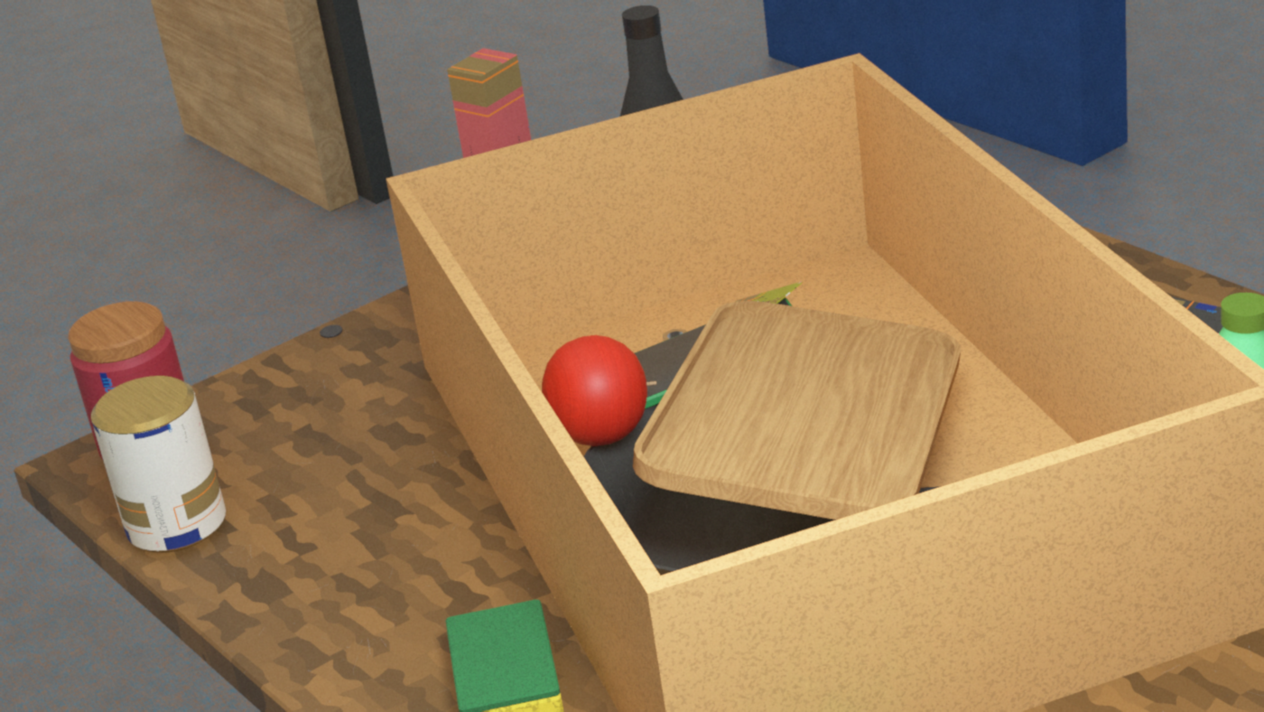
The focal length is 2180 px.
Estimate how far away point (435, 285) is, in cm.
159.1
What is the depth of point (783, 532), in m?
1.493
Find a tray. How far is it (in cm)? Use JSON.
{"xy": [801, 410], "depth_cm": 144.9}
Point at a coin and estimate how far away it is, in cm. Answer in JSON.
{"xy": [330, 331], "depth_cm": 183.4}
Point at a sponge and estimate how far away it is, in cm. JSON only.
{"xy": [504, 660], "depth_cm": 137.7}
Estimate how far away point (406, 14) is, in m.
4.660
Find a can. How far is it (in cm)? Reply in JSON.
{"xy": [159, 463], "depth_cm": 154.0}
